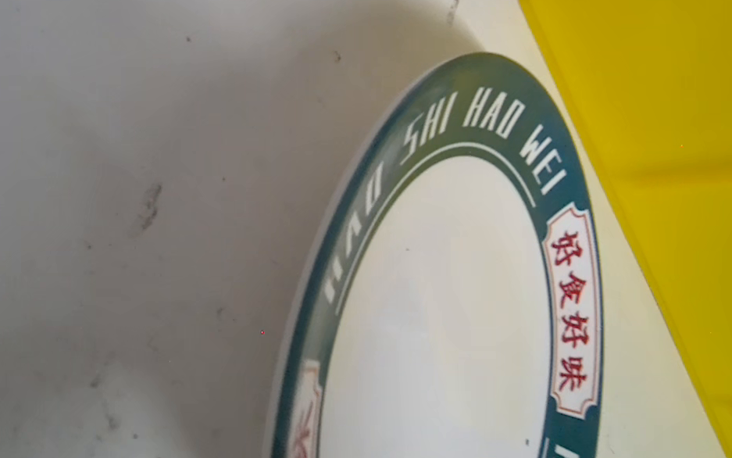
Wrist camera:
Which has more distance from the camera: point (x=263, y=141) or point (x=669, y=262)?
Answer:
point (x=669, y=262)
What's the distance from my viewpoint to point (x=673, y=138)?
Answer:
22.9 cm
What distance separates point (x=68, y=341) from the camera?
Answer:
9.9 cm
Which one is farther, camera-wise: point (x=646, y=287) or point (x=15, y=128)?
Answer:
point (x=646, y=287)
